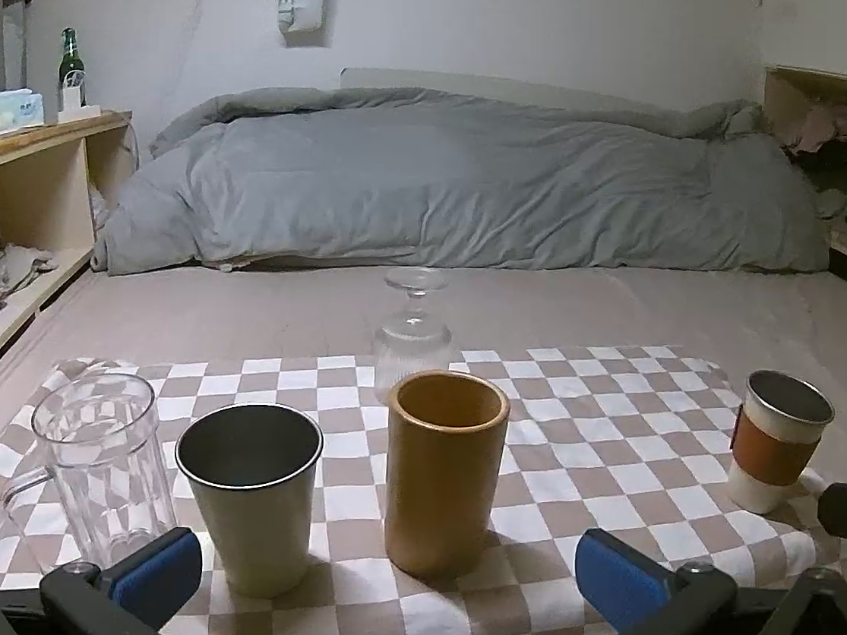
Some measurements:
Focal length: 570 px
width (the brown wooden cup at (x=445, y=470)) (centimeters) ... 6.6
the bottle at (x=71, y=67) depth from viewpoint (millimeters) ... 1090
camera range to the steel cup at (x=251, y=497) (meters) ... 0.283
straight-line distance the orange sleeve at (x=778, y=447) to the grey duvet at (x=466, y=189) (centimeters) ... 92.4
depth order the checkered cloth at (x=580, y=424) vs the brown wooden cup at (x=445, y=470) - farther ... checkered cloth
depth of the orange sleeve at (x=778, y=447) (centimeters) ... 36.3
